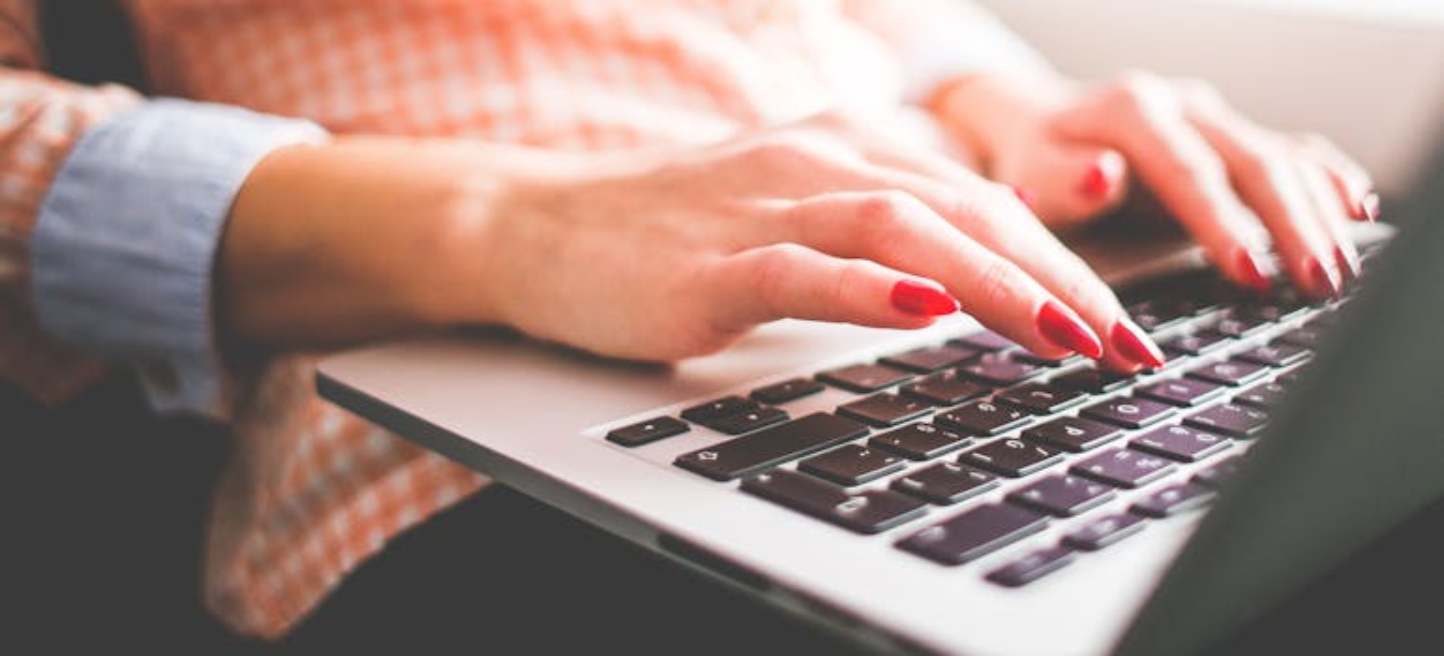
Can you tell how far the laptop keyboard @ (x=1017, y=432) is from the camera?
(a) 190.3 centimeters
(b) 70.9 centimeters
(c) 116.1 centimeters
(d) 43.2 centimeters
(d)
